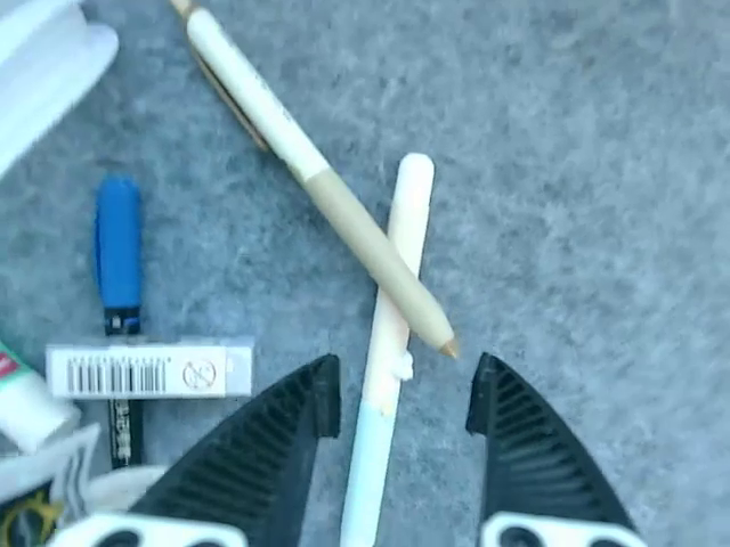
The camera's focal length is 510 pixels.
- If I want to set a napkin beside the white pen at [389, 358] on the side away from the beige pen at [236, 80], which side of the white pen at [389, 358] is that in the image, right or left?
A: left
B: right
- B
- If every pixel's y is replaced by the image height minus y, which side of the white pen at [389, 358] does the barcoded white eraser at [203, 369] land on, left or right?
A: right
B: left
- B
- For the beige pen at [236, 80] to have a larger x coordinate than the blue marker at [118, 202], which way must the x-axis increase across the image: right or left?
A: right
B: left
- A
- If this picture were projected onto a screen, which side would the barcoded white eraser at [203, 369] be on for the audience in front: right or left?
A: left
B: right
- A
